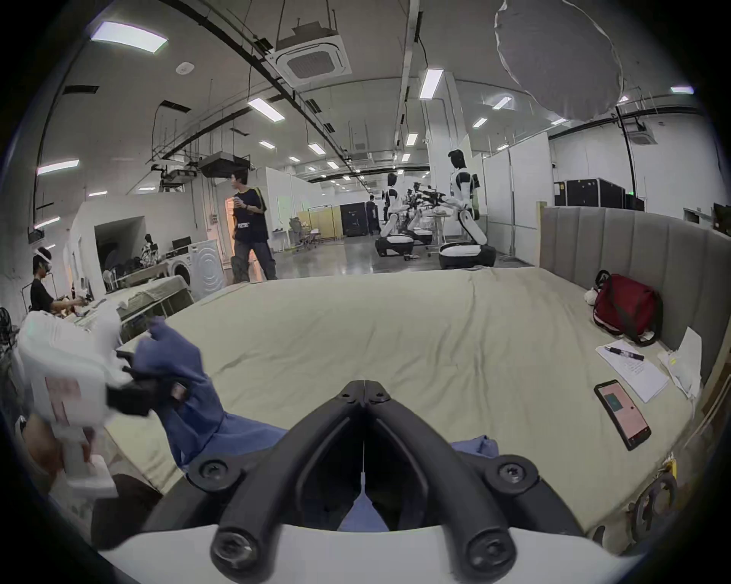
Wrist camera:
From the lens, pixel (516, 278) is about 33.2 inches away.
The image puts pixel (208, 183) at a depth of 229.0 inches.
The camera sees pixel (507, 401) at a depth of 11.0 inches.
